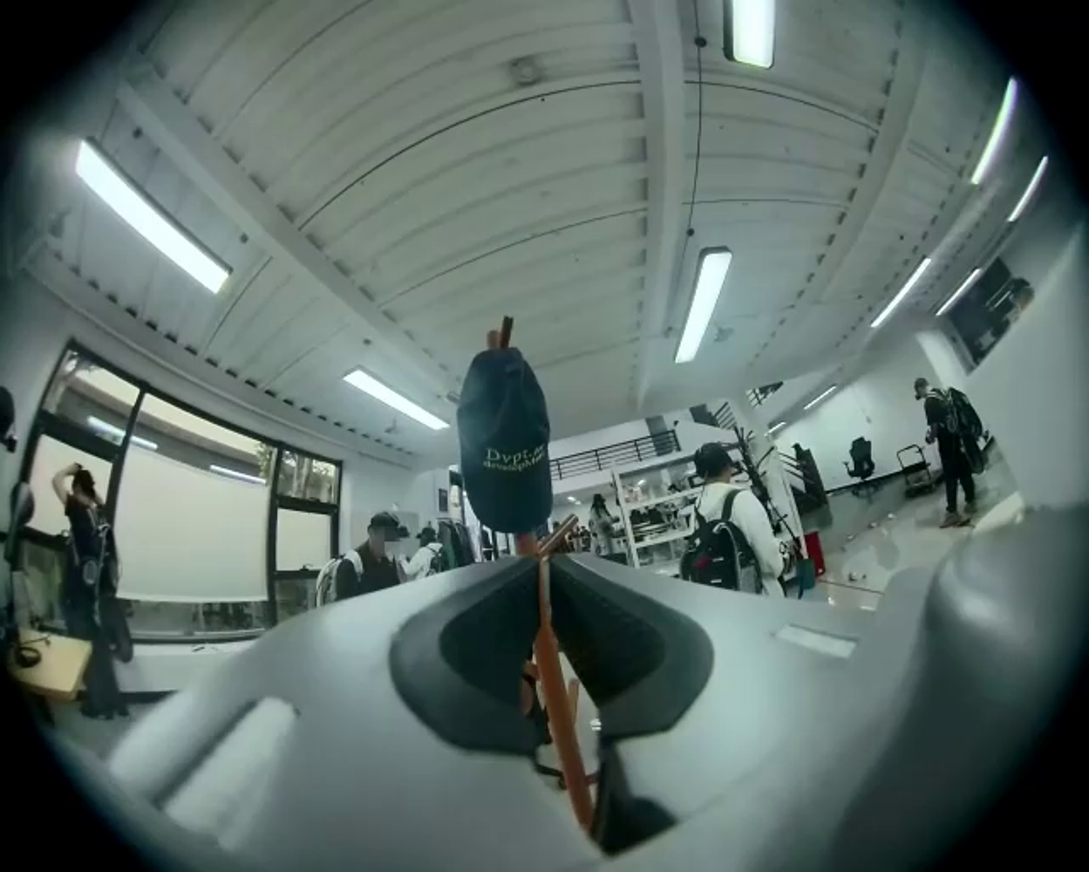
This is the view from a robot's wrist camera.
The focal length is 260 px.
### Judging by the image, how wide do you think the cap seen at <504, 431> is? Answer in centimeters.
10.8 centimeters

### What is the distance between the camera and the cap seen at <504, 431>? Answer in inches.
11.4 inches

